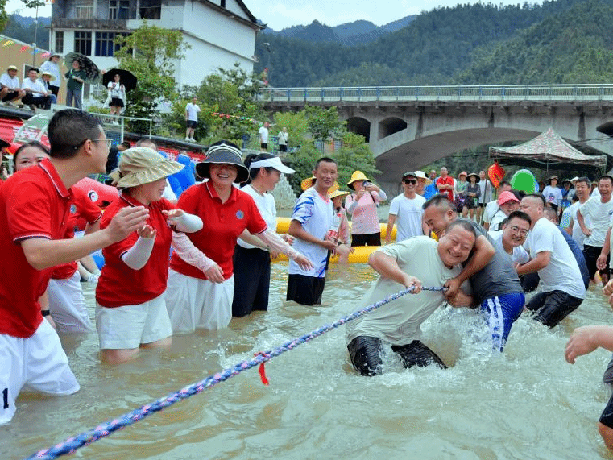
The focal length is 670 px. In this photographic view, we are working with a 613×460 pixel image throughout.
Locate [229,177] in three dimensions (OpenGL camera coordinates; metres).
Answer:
(-0.63, 0.43, -5.61)

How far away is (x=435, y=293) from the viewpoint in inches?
201

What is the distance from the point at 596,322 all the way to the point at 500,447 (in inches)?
182

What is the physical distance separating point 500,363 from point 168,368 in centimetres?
260

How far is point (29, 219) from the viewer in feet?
10.8

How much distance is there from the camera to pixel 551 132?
77.2 ft

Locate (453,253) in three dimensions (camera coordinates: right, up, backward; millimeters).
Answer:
(1106, -175, -5002)

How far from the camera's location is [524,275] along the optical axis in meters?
9.02

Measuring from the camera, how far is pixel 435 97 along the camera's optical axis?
1552 inches

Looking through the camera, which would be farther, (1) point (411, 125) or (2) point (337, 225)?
(1) point (411, 125)

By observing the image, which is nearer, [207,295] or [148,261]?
[148,261]

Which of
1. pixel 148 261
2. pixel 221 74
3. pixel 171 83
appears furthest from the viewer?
pixel 221 74

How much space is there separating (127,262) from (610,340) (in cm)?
310

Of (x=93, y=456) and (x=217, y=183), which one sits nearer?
(x=93, y=456)

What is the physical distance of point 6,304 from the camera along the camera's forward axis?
3516mm

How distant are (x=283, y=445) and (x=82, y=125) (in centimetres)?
210

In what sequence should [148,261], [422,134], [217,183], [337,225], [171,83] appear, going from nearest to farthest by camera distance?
[148,261]
[217,183]
[337,225]
[171,83]
[422,134]

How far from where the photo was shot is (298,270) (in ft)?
24.6

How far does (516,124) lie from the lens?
37916 millimetres

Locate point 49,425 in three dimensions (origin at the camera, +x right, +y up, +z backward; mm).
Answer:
(-1466, -1120, -3951)

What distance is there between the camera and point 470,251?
516 centimetres

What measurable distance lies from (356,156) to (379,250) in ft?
93.5

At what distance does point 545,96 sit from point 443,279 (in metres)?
34.3
